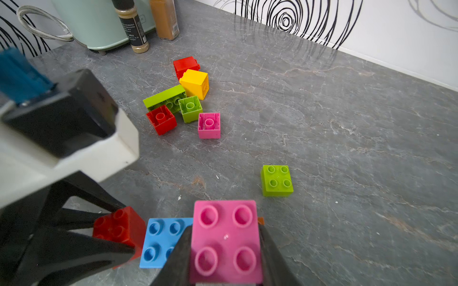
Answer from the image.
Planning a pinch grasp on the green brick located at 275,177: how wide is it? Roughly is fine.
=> 3 centimetres
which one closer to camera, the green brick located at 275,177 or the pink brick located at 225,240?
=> The pink brick
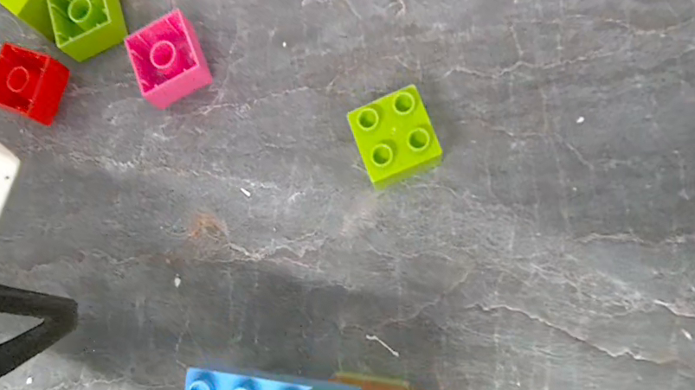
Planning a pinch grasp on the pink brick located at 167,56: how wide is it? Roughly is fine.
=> 4 centimetres
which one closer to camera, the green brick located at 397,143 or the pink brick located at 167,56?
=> The green brick
